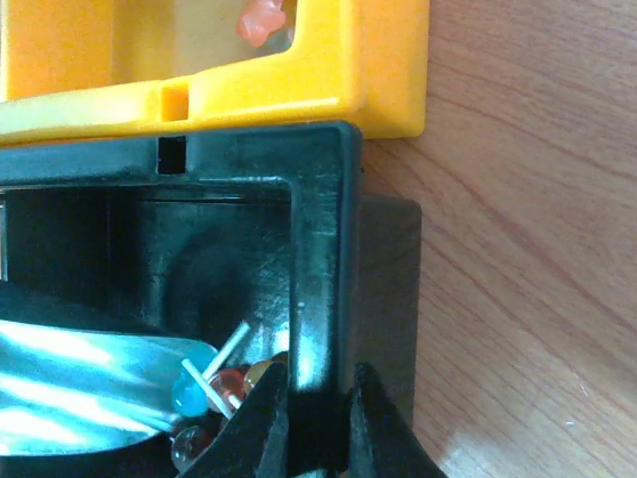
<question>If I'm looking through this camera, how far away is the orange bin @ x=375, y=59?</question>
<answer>10 cm.</answer>
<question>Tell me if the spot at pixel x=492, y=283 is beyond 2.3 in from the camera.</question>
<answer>Yep.</answer>
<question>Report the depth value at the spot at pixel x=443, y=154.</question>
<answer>14 cm.</answer>
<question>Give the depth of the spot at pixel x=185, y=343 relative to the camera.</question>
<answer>16 cm.</answer>
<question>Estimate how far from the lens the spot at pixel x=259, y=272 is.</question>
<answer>16 cm.</answer>
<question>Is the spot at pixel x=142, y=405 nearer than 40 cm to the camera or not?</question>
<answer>Yep.</answer>
